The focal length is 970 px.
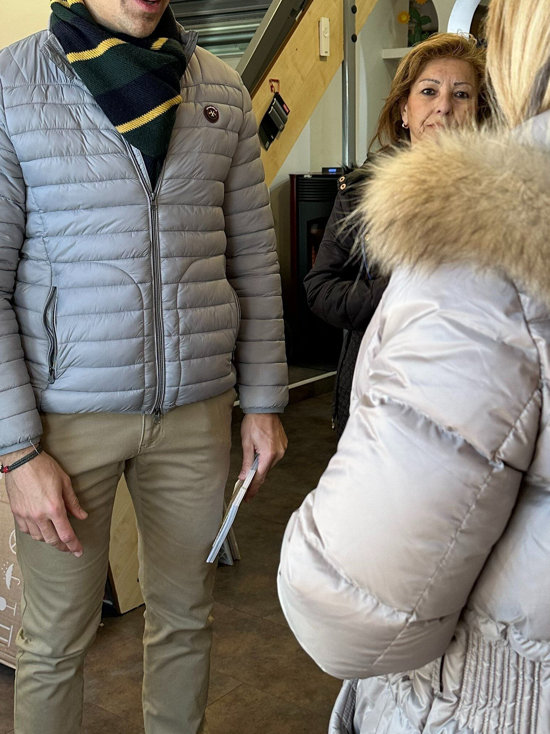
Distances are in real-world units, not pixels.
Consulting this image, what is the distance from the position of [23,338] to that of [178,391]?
10.9 inches

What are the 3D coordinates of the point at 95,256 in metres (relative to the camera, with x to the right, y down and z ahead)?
(-0.30, -0.19, 1.61)

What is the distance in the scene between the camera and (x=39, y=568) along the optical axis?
1.71 m

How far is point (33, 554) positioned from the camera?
172 centimetres

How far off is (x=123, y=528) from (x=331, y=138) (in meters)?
4.64

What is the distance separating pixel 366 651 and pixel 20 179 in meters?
1.07

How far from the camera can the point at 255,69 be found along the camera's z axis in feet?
11.1

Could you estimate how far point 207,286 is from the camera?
5.69 ft

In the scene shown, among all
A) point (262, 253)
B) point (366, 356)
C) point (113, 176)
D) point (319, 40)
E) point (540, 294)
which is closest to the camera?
point (540, 294)

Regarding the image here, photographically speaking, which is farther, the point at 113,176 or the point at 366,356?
the point at 113,176

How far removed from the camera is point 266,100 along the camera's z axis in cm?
345

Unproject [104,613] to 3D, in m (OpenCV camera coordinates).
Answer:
(-0.51, 0.74, 3.02)

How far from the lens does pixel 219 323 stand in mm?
1764

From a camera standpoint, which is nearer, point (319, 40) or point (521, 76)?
point (521, 76)

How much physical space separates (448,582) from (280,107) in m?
2.92

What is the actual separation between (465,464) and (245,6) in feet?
11.1

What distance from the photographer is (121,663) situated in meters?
2.75

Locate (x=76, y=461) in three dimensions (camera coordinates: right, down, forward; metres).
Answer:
(-0.34, 0.16, 1.69)

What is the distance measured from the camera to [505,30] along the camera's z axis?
816mm

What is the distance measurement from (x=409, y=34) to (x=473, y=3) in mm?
2319

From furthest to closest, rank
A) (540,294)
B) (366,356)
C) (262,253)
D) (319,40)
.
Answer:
1. (319,40)
2. (262,253)
3. (366,356)
4. (540,294)

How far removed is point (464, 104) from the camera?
236 centimetres
